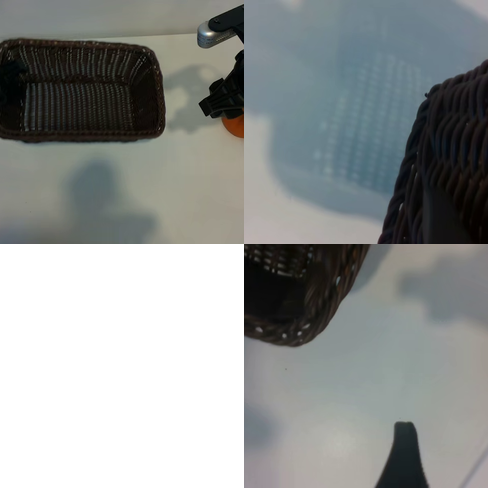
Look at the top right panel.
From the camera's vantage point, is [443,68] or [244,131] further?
[443,68]

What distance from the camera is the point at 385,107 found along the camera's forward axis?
211 mm

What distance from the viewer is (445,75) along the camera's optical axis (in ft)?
0.778

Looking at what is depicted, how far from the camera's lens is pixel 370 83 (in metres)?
0.206

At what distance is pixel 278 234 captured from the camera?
0.177m

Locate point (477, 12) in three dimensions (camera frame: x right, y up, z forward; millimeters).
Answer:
(107, 104, 255)

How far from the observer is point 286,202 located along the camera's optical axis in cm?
18.0

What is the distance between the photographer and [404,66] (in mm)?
220

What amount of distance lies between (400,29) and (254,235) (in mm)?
186

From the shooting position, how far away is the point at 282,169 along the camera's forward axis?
179mm

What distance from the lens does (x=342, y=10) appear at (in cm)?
19.8

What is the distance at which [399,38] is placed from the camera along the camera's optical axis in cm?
21.8

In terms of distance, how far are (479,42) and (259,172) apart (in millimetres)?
224

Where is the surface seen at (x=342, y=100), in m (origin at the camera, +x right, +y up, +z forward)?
(-0.018, 0.016, 0.197)

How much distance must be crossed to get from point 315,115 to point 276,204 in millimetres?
64

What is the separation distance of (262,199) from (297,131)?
49 millimetres

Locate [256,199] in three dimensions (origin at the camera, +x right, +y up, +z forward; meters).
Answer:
(-0.071, -0.050, 0.172)

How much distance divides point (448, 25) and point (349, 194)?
6.68 inches

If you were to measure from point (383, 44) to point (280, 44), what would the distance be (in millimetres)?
80
